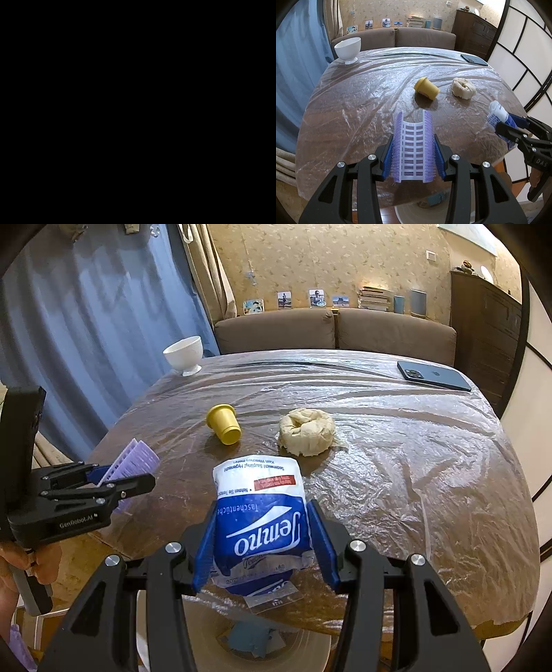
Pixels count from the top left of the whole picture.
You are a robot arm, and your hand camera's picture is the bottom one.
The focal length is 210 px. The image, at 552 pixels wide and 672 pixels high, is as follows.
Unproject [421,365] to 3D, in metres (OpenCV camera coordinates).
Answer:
(0.281, -0.163, 0.282)

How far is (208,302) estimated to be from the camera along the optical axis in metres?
1.324

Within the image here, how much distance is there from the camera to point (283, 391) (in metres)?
0.290

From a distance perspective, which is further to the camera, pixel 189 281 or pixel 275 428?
pixel 189 281

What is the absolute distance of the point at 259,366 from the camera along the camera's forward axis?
1.197 ft

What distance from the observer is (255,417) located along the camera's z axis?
261 mm

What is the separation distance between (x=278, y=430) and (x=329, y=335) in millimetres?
1403

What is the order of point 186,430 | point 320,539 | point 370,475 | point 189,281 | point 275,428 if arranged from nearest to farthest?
point 320,539 → point 370,475 → point 275,428 → point 186,430 → point 189,281

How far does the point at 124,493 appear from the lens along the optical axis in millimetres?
141

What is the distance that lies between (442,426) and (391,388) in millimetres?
95

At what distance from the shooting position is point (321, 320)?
4.023ft

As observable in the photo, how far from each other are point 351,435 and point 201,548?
0.614ft

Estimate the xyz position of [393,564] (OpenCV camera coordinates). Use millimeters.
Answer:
(51, 44, 66)

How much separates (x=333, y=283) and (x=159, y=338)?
1.345m

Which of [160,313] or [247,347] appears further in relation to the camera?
[247,347]

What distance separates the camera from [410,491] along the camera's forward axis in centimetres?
15.4

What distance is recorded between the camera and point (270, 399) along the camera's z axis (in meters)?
0.282
